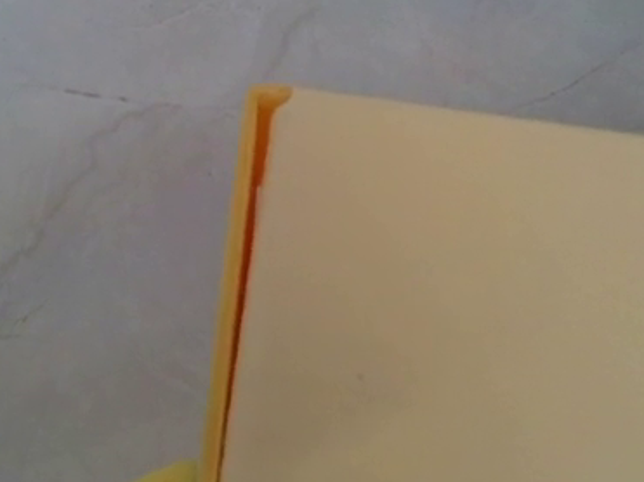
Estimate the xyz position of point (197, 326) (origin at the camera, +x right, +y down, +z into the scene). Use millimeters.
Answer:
(-28, 19, 152)

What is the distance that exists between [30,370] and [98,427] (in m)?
0.020

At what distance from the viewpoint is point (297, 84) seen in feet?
0.599

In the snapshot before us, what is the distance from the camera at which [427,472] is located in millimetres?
52

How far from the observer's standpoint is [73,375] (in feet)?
0.472

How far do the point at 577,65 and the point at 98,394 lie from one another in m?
0.150

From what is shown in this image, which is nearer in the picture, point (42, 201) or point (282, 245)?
point (282, 245)

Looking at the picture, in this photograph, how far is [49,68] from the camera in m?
0.178

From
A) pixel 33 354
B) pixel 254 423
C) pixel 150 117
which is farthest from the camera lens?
pixel 150 117

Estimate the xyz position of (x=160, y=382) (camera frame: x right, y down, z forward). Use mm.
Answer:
(-35, 31, 145)

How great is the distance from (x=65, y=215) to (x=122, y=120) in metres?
0.030

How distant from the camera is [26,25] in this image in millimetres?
183

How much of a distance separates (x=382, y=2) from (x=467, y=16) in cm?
2.4

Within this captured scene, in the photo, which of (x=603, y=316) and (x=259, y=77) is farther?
(x=259, y=77)

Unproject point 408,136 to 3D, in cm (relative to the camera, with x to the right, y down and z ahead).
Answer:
(0.7, -0.9, 5.8)

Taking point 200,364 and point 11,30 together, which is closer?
point 200,364

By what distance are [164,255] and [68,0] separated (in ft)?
0.282

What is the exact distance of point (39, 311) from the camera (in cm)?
14.9

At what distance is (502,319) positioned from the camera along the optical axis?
0.056 metres

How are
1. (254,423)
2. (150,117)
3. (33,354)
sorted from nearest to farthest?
(254,423), (33,354), (150,117)

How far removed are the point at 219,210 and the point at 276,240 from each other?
112 millimetres

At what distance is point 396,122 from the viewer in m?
0.058

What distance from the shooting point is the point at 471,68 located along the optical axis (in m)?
0.190
